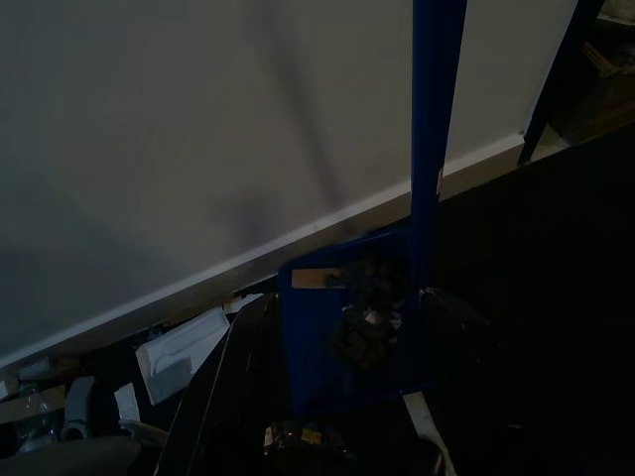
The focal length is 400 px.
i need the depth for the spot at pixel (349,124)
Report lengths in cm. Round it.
45 cm
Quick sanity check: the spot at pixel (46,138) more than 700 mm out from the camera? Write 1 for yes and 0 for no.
0
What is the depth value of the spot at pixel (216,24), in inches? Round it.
12 in
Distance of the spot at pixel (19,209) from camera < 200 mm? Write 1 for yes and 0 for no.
0
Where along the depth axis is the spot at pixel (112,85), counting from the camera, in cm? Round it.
33 cm
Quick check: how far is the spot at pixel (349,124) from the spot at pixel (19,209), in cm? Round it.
36 cm
